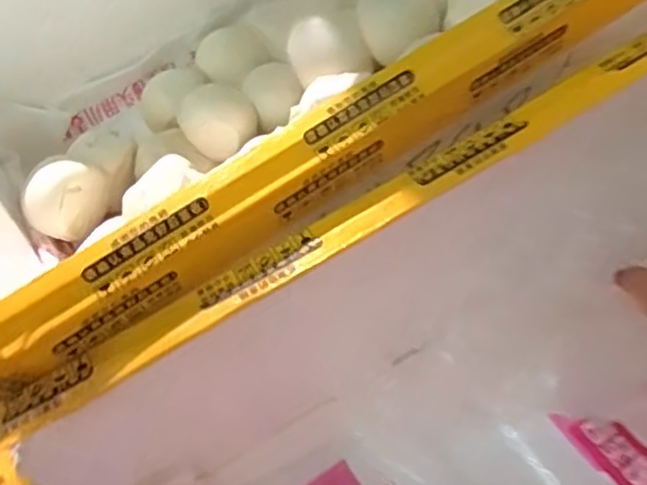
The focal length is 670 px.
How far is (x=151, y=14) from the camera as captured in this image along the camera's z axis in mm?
793

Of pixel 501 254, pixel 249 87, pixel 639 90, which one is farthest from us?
pixel 249 87

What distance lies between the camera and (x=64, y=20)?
731mm

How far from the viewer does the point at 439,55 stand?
42.4 centimetres

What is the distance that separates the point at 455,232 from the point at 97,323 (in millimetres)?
302

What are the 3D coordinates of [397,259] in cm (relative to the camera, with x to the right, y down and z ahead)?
(6.0, 1.3, 57.2)

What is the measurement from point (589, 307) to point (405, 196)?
21.5cm

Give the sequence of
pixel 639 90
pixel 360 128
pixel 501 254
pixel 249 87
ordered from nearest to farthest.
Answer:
pixel 360 128 → pixel 639 90 → pixel 501 254 → pixel 249 87

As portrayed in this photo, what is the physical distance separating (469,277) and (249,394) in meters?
0.21

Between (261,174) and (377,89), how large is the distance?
0.298 ft

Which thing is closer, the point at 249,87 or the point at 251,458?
the point at 251,458

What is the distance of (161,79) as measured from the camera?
750mm

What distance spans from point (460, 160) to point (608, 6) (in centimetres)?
16.1

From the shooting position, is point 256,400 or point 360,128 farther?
point 256,400

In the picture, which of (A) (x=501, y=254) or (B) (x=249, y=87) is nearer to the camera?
(A) (x=501, y=254)

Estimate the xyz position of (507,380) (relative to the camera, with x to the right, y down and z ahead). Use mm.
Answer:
(146, 109, 560)

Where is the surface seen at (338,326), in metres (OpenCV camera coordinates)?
(0.012, 0.070, 0.579)

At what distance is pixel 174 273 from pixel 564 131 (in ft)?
1.06

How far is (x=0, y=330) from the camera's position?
0.36 metres

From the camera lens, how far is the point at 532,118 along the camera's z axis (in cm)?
43.3

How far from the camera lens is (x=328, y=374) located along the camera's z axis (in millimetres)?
580

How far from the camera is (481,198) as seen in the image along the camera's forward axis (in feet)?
1.81

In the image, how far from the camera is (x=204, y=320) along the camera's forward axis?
0.39 m
